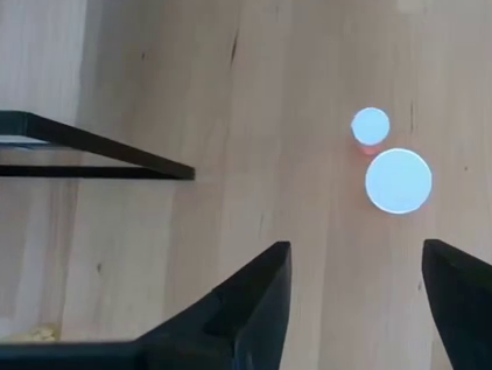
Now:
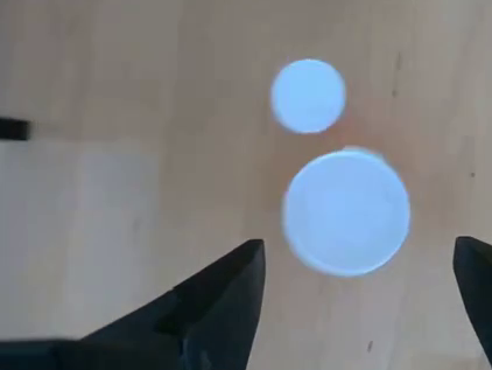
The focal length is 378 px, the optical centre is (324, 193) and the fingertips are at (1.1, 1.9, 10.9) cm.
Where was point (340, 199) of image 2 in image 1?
[395, 172]
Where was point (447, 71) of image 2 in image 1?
[441, 108]
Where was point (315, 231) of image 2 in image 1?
[383, 190]
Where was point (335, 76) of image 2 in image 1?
[384, 114]
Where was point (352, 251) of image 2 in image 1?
[403, 200]
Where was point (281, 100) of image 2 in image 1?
[355, 130]
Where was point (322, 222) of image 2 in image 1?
[387, 185]
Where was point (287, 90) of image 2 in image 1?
[361, 122]
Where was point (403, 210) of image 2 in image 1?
[428, 178]
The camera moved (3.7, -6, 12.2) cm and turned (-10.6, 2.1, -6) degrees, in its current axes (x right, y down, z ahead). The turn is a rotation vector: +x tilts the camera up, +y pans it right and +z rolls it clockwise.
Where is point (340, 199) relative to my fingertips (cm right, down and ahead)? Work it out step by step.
In image 1: (395, 172)
Lens distortion: small
With the camera's turn undone = (395, 172) rotated by (10.6, -2.1, 6) degrees = (388, 108)
Shift in y = 108 - 199 = -91 px
Pixels from centre = 108 - 193 = -85 px
Depth = (focal length * move down - pixels from centre * move ahead) / shift = (378 * (-6) - (-85) * 12.2) / (-91) = (-2268 - (-1037)) / (-91) = -1231 / (-91) = 13.5 cm
Right of the camera = (x - centre x) * depth / focal length = (340 - 324) * 13.5 / 378 = 0.6 cm
Down from the camera = (y - centre y) * depth / focal length = (199 - 193) * 13.5 / 378 = 0.2 cm
Offset = (right, down, depth) - fingertips = (0.6, 0.2, 13.5) - (1.1, 1.9, 10.9) = (-0.5, -1.7, 2.6) cm
Between the fingers? no
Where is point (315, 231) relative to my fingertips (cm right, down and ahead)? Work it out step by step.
In image 1: (383, 190)
Lens distortion: small
With the camera's turn undone = (383, 190) rotated by (10.6, -2.1, 6) degrees = (373, 125)
Shift in y = 125 - 231 = -106 px
Pixels from centre = 125 - 193 = -68 px
Depth = (focal length * move down - pixels from centre * move ahead) / shift = (378 * (-6) - (-68) * 12.2) / (-106) = (-2268 - (-829.6)) / (-106) = -1438.4 / (-106) = 13.6 cm
Right of the camera = (x - centre x) * depth / focal length = (315 - 324) * 13.6 / 378 = -0.3 cm
Down from the camera = (y - centre y) * depth / focal length = (231 - 193) * 13.6 / 378 = 1.4 cm
Offset = (right, down, depth) - fingertips = (-0.3, 1.4, 13.6) - (1.1, 1.9, 10.9) = (-1.4, -0.5, 2.7) cm
Between the fingers? no
